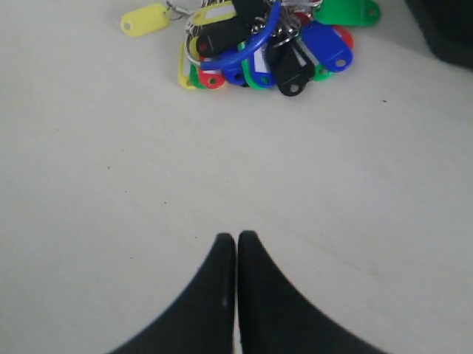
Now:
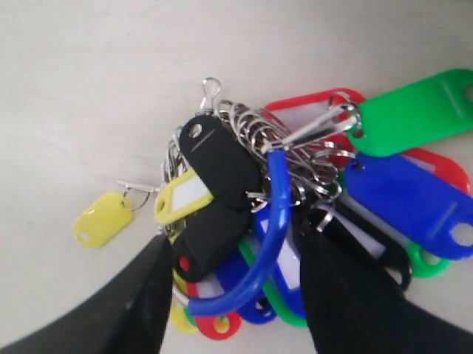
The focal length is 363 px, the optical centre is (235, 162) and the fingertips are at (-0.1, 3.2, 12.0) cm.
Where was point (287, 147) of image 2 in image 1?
[282, 3]
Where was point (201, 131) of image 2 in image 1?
out of view
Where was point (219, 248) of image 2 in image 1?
[227, 42]
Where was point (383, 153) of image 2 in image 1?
[324, 22]
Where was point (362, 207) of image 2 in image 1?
[303, 47]
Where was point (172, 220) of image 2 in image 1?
[203, 23]
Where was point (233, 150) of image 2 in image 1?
out of view
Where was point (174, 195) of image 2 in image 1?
[208, 12]
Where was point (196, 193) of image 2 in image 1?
[225, 12]
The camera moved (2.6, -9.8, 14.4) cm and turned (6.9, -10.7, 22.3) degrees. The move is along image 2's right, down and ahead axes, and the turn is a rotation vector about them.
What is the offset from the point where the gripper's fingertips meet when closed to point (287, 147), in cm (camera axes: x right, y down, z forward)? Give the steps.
Same point in image 1: (282, 3)
Lens distortion: small
With the camera's turn undone = (282, 3) rotated by (-6.9, 10.7, -22.3) degrees = (292, 30)
Parallax in y = 30 − 147 = -117 px
Pixels from centre = 30 − 162 = -132 px
Depth = (focal length × move down − pixels from centre × move ahead) ÷ parallax = (363 × (-9.8) − (-132) × 14.4) ÷ (-117) = (-3557.4 − (-1900.8)) ÷ (-117) = -1656.6 ÷ (-117) = 14.2 cm
Right of the camera = (x − centre x) × depth ÷ focal length = (287 − 235) × 14.2 ÷ 363 = 2.0 cm
Down from the camera = (y − centre y) × depth ÷ focal length = (147 − 162) × 14.2 ÷ 363 = -0.6 cm
Offset = (right, down, depth) − fingertips = (2.0, -0.6, 14.2) − (-0.1, 3.2, 12.0) = (2.1, -3.8, 2.2) cm
Would closing now pinch that exact spot? no
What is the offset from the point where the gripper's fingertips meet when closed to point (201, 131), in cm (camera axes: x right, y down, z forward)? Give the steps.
Same point in image 1: out of view, so can't triangulate
Depth by eye ≈ 16.5 cm
Right of the camera = (x − centre x) × depth ÷ focal length = (201 − 235) × 16.5 ÷ 363 = -1.5 cm
Down from the camera = (y − centre y) × depth ÷ focal length = (131 − 162) × 16.5 ÷ 363 = -1.4 cm
Offset = (right, down, depth) − fingertips = (-1.5, -1.4, 16.5) − (-0.1, 3.2, 12.0) = (-1.4, -4.6, 4.5) cm
Would closing now pinch that exact spot? no
